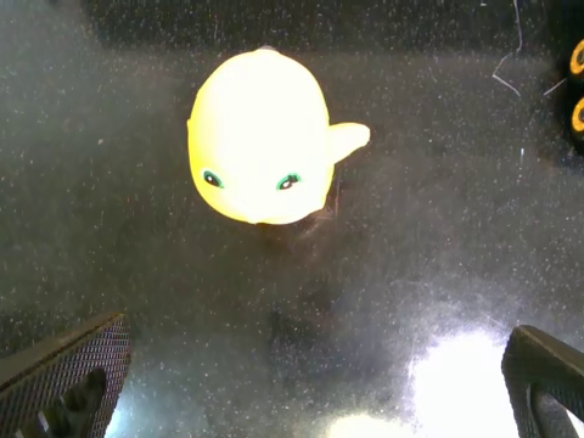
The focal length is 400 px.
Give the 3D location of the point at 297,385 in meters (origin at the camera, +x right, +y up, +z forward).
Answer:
(0.004, -0.106, 0.250)

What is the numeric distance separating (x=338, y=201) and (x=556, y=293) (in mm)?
153

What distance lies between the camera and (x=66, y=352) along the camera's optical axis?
7.7 cm

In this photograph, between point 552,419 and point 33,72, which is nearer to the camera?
point 552,419

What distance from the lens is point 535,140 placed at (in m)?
0.272

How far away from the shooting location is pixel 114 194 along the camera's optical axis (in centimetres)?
28.6

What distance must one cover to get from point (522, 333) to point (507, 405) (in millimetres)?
189

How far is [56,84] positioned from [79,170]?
0.077m

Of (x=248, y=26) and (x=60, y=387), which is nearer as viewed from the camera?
(x=60, y=387)

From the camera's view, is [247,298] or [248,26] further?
[248,26]

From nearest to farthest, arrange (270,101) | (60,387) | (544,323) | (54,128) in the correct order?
(60,387)
(270,101)
(544,323)
(54,128)

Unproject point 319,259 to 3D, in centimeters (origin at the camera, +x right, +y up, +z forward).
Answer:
(1.9, -2.7, 26.6)

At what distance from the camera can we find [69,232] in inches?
11.12

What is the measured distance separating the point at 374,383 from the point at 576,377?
0.622 feet

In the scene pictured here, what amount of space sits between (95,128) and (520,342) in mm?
306

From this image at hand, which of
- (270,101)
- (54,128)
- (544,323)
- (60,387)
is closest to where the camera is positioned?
(60,387)

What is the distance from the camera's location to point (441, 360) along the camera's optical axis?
247 mm

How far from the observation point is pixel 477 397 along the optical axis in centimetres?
24.0

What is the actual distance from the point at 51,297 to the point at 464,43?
1.144 feet

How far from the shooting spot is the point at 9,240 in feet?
0.934

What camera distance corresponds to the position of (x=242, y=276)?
0.267 metres

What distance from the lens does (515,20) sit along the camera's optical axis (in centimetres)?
29.2

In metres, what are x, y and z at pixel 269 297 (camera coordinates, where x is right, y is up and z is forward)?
(-0.015, -0.052, 0.263)
